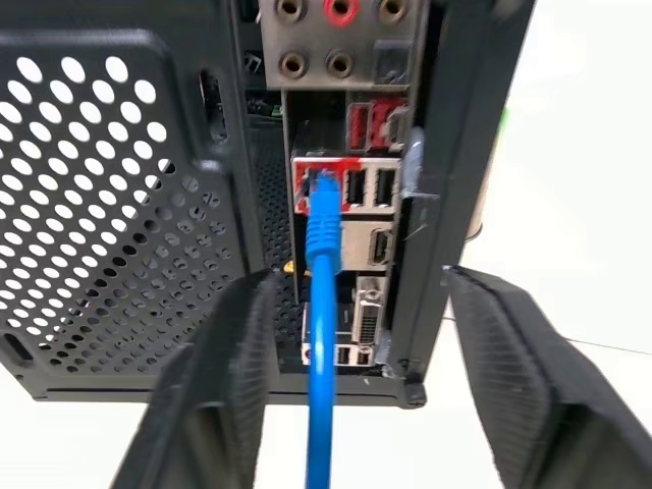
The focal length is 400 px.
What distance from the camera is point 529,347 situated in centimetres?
6.7

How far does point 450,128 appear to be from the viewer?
108 mm

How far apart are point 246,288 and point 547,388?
61 millimetres

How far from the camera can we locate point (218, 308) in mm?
80

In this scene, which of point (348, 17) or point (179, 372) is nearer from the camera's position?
point (179, 372)

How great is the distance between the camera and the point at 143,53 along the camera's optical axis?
0.093 meters

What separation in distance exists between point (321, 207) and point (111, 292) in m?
0.088

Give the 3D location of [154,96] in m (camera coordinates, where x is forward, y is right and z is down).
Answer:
(0.099, -0.042, -0.037)

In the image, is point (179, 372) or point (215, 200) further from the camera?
point (215, 200)

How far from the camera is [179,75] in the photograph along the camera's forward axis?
0.097 m

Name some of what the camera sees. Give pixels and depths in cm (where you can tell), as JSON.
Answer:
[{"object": "blue ethernet cable", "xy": [323, 265]}, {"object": "port", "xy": [315, 181], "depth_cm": 11.8}]

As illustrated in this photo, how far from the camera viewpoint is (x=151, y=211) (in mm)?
124

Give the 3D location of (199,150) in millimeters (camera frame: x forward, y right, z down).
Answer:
(111, -34, -26)

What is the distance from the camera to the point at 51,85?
0.320ft

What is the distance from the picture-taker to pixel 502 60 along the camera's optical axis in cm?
9.6

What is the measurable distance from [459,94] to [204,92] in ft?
0.215

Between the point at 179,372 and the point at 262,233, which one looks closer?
the point at 179,372

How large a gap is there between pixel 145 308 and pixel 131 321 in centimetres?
1.0
